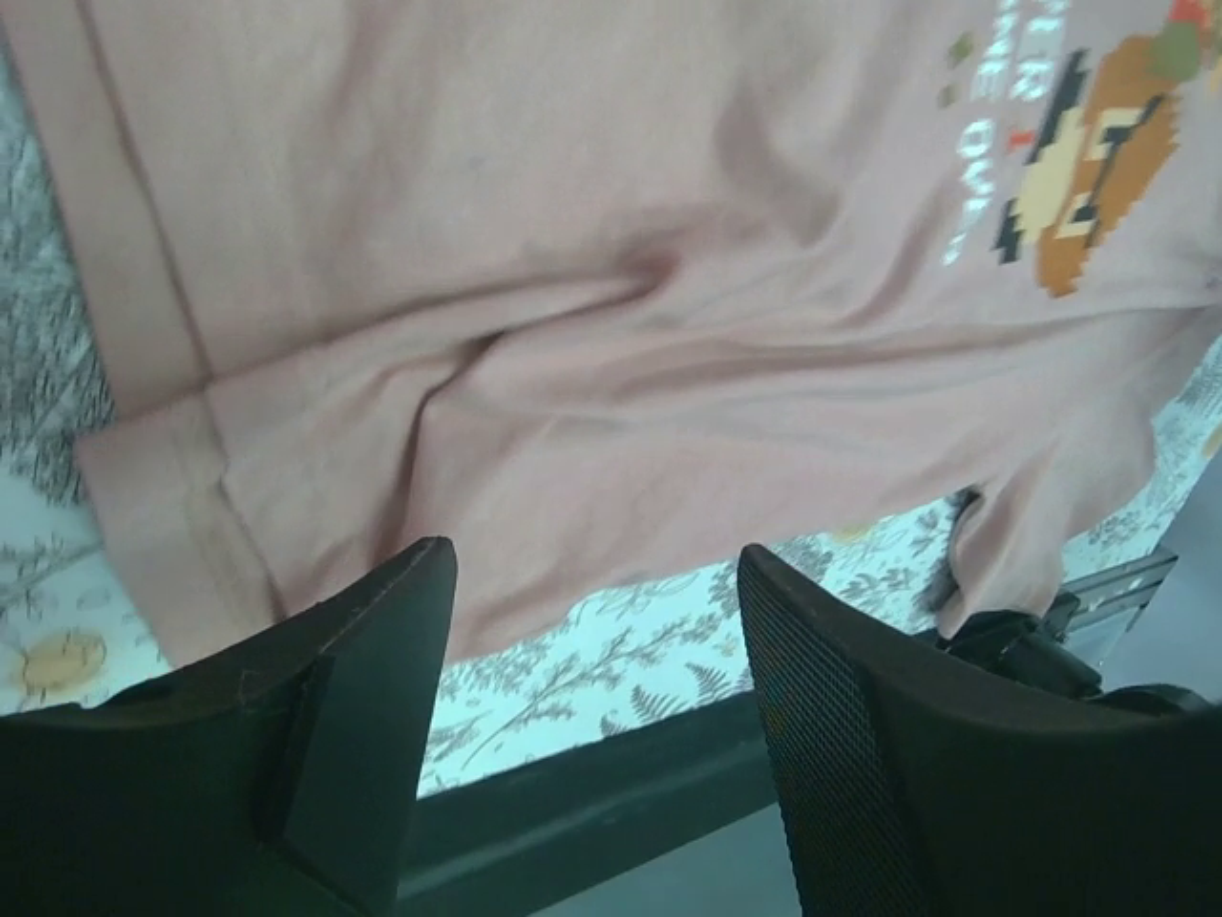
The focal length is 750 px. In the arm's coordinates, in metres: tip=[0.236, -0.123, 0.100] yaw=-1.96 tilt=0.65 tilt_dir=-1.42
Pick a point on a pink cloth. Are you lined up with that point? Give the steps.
Pink cloth: at (596, 291)
Where the gripper would land if lowered vertically: (427, 394)
Error right in the picture ≈ 0.054 m
Error up in the picture ≈ 0.021 m
Picture right, in the arm's axes = (cos(yaw), sin(yaw)) = (cos(-1.96), sin(-1.96)) = (-0.379, -0.925)
Picture up, in the arm's axes = (-sin(yaw), cos(yaw)) = (0.925, -0.379)
Move = error right × picture right + error up × picture up = 0.054 × (-0.379, -0.925) + 0.021 × (0.925, -0.379) = (-0.001, -0.058) m
Goal = tip + move = (0.236, -0.123) + (-0.001, -0.058) = (0.235, -0.181) m
Length of the move = √((-0.001)² + (-0.058)²) = 0.058 m
Lined up (within 0.02 m)? 0.058 ≥ 0.02, so no
